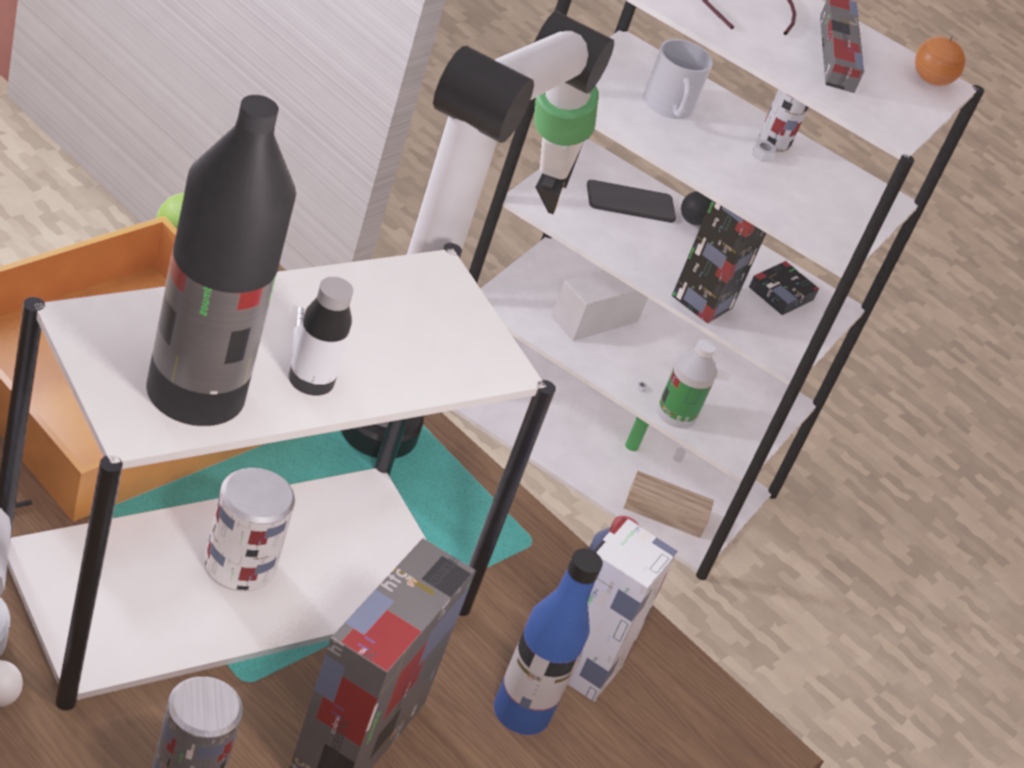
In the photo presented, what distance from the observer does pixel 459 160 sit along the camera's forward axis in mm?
1977

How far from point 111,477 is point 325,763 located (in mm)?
367

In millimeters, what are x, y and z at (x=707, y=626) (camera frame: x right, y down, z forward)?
(317, 393, 3256)

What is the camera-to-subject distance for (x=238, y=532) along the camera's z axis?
1.969m

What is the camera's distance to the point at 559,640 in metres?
1.911

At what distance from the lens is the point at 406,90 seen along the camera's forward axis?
3023 mm

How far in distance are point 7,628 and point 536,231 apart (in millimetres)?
2146

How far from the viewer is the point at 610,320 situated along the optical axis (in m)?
3.354

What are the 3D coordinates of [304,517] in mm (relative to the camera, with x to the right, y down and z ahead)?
(-219, 141, 2125)

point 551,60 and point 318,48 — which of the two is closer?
point 551,60

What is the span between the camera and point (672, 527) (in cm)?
339.0

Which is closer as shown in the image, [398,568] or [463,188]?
[398,568]

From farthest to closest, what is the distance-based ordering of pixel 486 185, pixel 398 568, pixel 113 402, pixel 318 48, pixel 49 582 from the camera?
pixel 486 185 > pixel 318 48 > pixel 49 582 > pixel 398 568 > pixel 113 402

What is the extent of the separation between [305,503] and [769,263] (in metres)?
1.327

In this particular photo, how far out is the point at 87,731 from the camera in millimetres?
1870

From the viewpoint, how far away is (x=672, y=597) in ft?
10.771

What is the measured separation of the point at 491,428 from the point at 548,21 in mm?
1271
